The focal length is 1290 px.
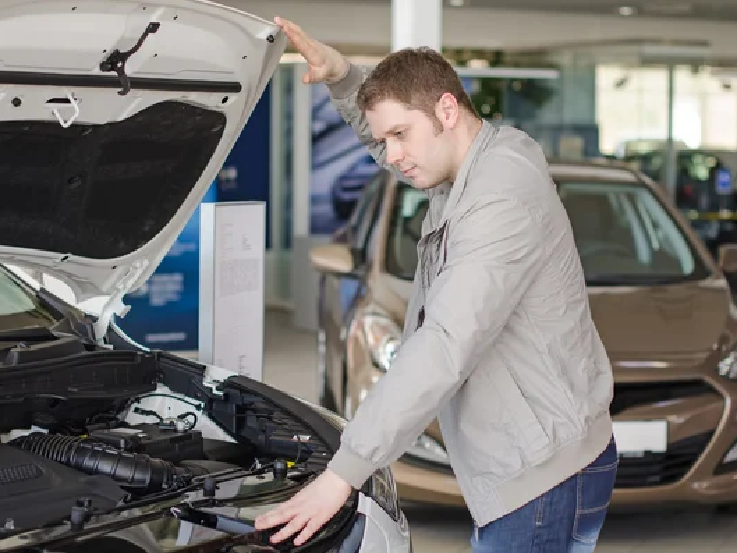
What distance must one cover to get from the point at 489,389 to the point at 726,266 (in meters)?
3.85

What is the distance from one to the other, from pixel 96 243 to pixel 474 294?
1.48m

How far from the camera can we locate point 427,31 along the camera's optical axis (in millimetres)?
7719

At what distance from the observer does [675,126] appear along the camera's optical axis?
1561 centimetres

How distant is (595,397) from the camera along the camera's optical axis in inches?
102

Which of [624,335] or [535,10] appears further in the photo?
[535,10]

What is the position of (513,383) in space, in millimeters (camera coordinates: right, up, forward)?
(279, -206, 2491)

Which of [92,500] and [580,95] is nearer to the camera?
[92,500]

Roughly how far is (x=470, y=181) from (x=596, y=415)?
53cm

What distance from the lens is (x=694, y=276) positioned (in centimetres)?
597

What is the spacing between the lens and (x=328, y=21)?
1648cm

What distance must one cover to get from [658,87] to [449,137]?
43.9 ft

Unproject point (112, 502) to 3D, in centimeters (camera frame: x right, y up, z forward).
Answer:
(-55, -48, 276)

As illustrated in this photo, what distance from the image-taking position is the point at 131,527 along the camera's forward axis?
2607 millimetres

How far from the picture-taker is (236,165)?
38.9ft

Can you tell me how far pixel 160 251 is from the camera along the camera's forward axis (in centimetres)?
366

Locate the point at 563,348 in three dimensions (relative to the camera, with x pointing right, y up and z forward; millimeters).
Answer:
(377, -140, 2506)

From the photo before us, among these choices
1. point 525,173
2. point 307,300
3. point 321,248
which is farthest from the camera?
point 307,300

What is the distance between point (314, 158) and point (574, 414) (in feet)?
35.2

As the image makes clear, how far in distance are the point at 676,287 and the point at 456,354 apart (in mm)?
3687

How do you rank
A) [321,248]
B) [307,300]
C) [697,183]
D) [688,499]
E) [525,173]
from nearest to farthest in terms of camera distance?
[525,173] < [688,499] < [321,248] < [307,300] < [697,183]

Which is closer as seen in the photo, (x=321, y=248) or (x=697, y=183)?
(x=321, y=248)

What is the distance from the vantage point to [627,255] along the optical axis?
6150 millimetres
